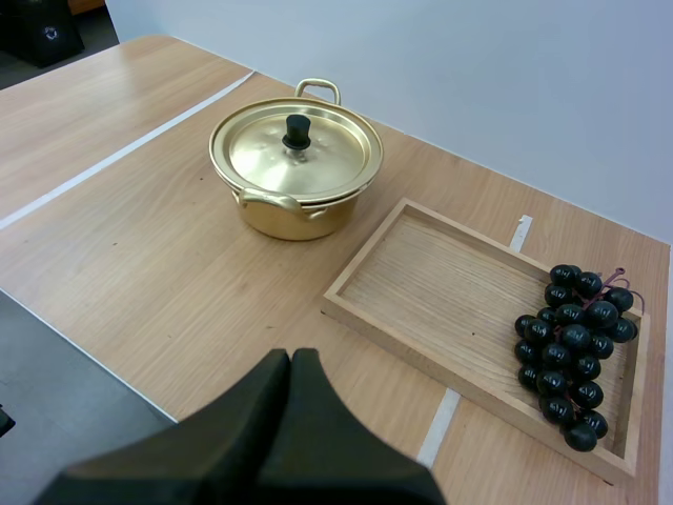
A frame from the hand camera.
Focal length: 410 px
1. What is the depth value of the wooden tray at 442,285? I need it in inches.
About 15.5 in
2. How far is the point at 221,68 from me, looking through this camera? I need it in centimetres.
About 63.1 cm
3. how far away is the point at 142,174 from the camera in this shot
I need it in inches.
About 18.4 in
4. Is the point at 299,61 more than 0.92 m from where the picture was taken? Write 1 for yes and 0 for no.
0
